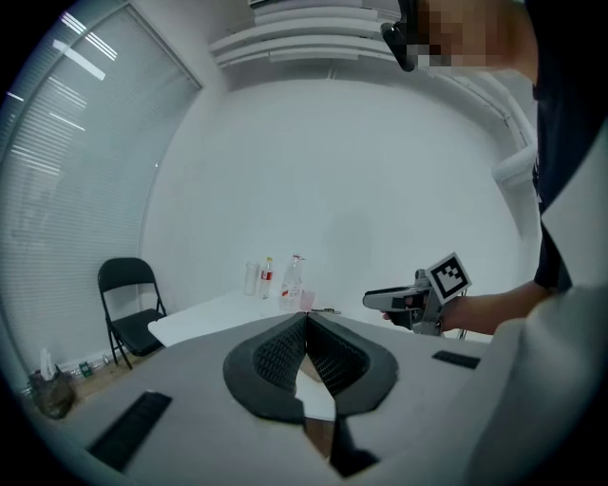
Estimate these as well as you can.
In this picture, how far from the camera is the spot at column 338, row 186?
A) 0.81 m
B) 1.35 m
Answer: A
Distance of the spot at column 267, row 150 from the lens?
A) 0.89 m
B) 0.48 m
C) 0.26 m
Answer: A
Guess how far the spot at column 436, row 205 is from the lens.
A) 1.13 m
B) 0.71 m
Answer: B
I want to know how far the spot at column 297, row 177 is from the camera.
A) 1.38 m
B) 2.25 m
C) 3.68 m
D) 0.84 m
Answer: D
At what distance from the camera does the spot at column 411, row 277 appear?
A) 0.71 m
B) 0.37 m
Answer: A
